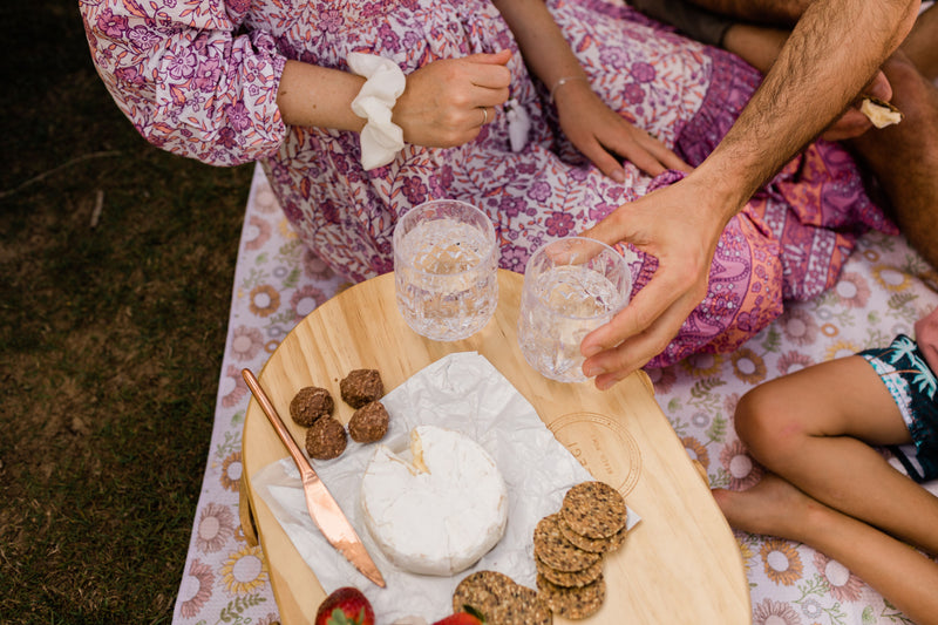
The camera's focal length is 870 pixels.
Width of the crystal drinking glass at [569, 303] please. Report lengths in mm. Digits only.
72
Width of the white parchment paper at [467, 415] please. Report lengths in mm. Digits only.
203
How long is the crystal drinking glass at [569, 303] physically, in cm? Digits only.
11
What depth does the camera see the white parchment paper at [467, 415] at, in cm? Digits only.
66
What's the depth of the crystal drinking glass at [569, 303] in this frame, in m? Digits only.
0.68
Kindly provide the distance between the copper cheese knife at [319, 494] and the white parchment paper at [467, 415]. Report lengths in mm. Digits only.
125
